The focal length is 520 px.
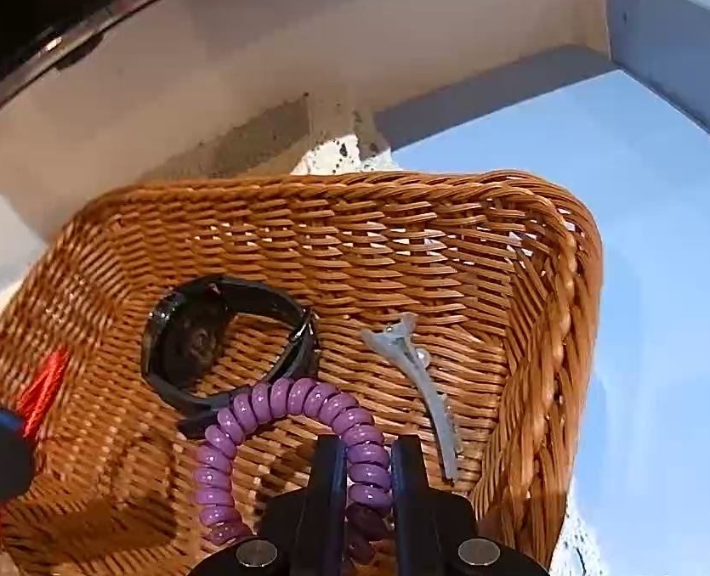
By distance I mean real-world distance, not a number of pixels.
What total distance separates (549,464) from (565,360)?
2.9 centimetres

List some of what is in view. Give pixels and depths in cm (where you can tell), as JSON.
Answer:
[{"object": "purple coil hair tie", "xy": [281, 414]}, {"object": "black watch", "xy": [212, 341], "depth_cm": 21.8}, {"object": "basket", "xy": [468, 261], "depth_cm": 19.8}, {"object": "pale hair clip", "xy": [417, 380], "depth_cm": 18.6}]

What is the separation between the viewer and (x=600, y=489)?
0.519ft

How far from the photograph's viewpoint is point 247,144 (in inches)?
12.94

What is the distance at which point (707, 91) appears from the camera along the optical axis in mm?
234

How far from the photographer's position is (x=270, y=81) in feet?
1.08

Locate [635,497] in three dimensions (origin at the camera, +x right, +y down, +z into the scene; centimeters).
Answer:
(9.7, 7.1, 15.2)

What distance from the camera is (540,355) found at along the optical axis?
133 millimetres

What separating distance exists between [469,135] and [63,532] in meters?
0.31

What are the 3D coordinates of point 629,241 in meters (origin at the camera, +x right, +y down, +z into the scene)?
(0.128, -0.023, 0.221)

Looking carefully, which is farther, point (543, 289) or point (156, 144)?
point (156, 144)

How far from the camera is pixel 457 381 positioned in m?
0.19

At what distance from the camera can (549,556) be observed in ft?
0.32

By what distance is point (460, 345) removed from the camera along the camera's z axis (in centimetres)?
20.3

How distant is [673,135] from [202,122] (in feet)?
0.99

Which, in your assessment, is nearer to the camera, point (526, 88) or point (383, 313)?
point (383, 313)

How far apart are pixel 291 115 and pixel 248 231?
0.12 metres
